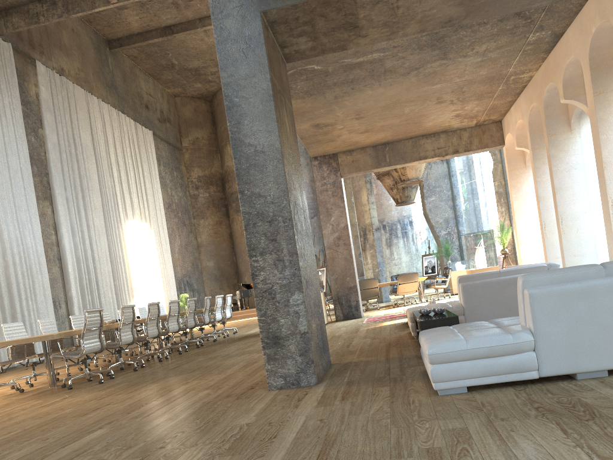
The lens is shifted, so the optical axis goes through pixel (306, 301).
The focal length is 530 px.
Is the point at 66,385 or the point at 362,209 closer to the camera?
the point at 66,385

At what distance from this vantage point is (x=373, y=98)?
886cm

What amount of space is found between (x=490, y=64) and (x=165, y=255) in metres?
16.9

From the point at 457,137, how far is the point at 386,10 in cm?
740

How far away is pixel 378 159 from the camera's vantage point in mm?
11971

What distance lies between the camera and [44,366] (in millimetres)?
12031

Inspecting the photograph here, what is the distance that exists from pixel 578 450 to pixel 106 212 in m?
18.1

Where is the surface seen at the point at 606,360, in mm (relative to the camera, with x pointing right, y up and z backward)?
(1902, -378, -3334)

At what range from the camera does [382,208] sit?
992 inches

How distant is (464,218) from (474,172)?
25583 millimetres

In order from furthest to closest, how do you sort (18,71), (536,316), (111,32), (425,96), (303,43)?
(111,32), (18,71), (425,96), (303,43), (536,316)

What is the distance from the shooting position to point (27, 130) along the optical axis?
14.8 m

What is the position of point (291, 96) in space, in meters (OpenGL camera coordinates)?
(-0.23, 3.19, -8.19)

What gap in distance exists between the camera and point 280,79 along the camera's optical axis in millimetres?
5073

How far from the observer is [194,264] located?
1029 inches

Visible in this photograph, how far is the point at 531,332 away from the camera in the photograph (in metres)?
3.43

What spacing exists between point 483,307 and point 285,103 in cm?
347

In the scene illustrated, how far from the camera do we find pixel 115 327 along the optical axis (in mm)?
8119

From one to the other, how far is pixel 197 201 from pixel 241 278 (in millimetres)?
4513

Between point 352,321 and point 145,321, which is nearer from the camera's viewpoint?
point 145,321

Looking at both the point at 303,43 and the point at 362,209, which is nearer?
the point at 303,43

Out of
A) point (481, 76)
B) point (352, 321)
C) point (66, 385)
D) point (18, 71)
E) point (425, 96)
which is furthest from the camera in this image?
point (18, 71)

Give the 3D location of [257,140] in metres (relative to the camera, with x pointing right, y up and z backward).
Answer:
(-0.43, 1.40, -4.59)
